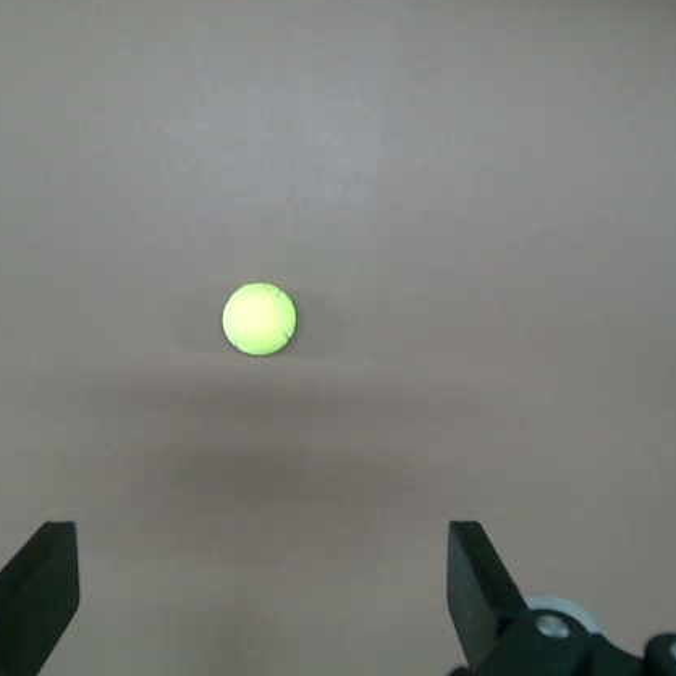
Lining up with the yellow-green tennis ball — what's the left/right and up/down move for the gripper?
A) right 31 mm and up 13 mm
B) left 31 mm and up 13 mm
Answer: B)
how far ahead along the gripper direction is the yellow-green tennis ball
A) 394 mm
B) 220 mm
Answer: A)
